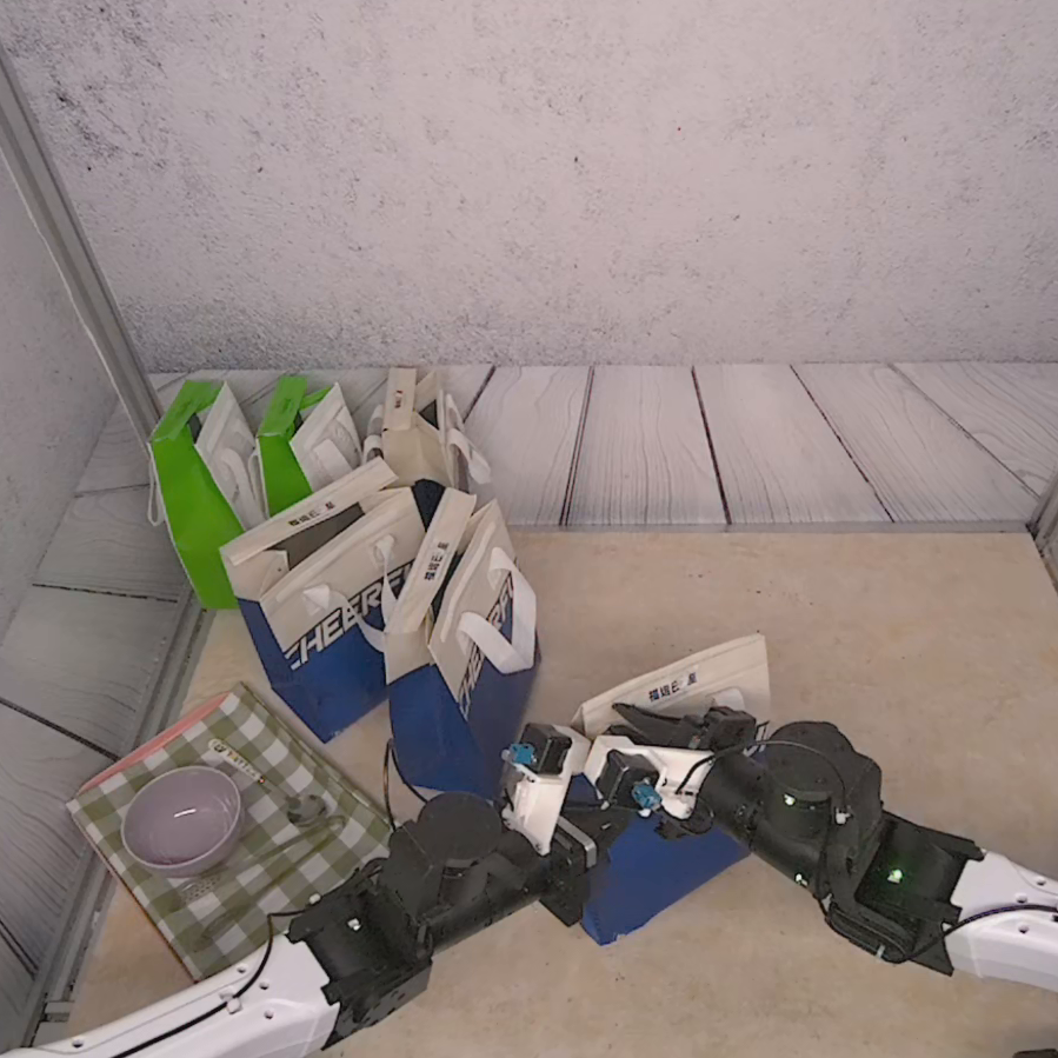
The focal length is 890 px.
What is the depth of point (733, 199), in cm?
92.6
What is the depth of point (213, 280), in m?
0.99
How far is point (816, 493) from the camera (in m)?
1.23
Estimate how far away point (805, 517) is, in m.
1.27
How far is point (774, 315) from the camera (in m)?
1.03
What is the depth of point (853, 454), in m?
1.19
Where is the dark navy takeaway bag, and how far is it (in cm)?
(419, 438), 99.7 cm
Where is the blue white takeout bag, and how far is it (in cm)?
(317, 586), 87.3 cm
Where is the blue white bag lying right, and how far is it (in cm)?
(461, 646), 84.0 cm
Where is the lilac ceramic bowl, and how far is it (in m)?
(186, 818), 0.929 m
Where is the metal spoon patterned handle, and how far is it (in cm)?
(304, 809), 95.1 cm
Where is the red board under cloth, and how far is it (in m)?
(178, 729), 1.025 m
